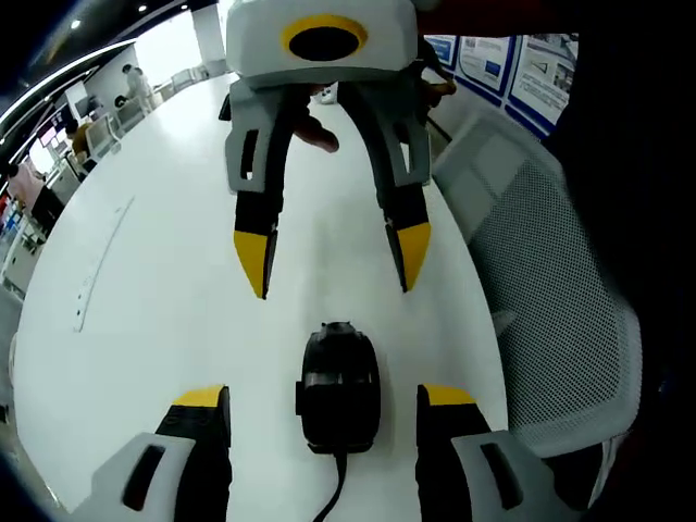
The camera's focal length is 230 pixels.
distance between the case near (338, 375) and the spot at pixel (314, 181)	0.275 metres.
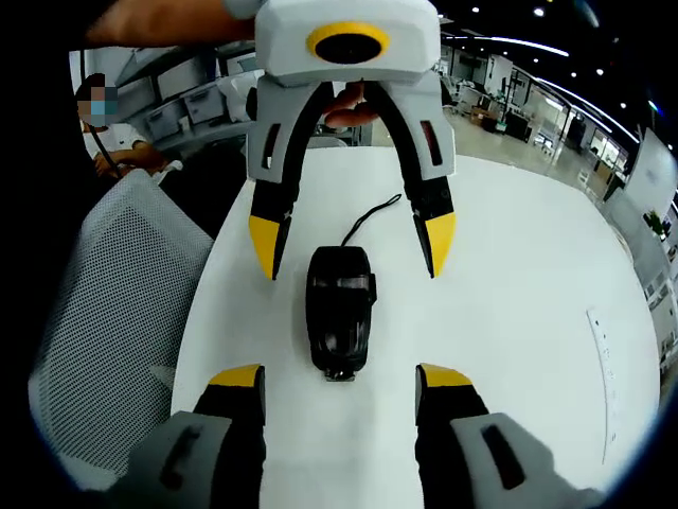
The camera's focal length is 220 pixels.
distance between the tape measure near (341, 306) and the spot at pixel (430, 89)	0.135 metres.
